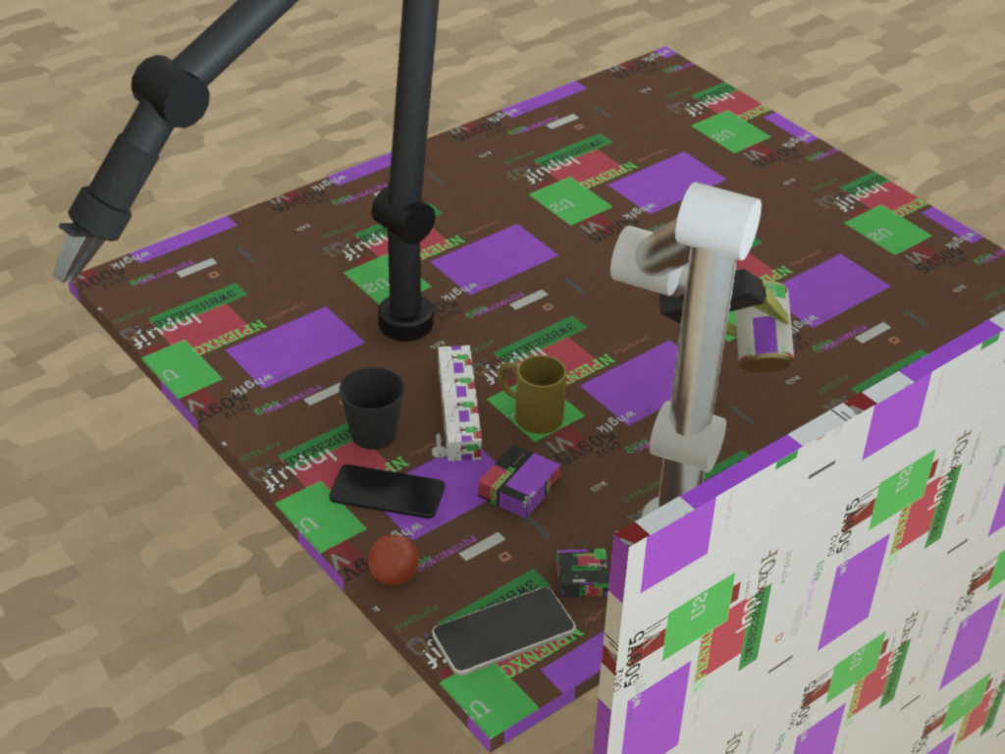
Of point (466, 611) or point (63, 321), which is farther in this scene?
point (63, 321)

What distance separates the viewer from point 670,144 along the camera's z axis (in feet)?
8.977

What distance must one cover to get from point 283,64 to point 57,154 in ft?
2.375

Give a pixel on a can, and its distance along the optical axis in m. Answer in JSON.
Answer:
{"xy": [765, 336], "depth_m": 2.130}

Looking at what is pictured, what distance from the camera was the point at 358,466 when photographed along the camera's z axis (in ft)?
6.903

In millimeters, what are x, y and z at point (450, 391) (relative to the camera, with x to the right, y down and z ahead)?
(-71, 20, 2182)

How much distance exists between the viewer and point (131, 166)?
179.0cm

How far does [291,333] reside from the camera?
232.6cm

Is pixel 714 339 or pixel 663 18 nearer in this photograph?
pixel 714 339

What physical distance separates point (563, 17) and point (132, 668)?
8.598 feet

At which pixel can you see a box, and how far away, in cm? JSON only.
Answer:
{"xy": [519, 480], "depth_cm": 206.2}

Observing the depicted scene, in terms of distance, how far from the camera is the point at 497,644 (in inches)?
74.03

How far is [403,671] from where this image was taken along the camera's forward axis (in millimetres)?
2872

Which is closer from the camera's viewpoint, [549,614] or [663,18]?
[549,614]

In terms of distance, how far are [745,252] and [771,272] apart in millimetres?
760

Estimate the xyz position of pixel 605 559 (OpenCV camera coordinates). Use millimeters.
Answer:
(127, 225, 1967)

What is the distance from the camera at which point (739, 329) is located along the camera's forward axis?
2.159m

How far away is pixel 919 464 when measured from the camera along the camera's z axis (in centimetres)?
163.5

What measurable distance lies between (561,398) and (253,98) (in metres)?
2.472
